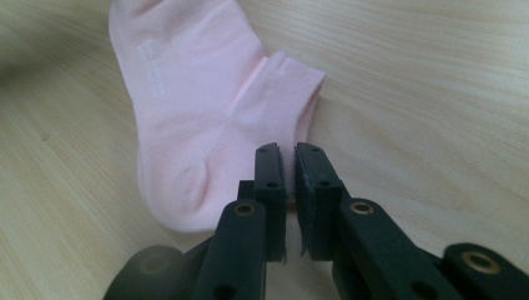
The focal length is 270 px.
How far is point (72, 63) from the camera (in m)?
0.20
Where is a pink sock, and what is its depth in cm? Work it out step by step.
Location: (225, 99)
Edge pixels: (137, 119), (319, 84)
Size in the image = √((319 - 137)² + (119 - 84)²) = 185 px
True size ≈ 9.8 cm
Distance = focal length × true size / size in the image = 270 × 9.8 / 185 = 14.3 cm
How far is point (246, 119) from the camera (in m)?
0.12
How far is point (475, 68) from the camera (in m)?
0.13
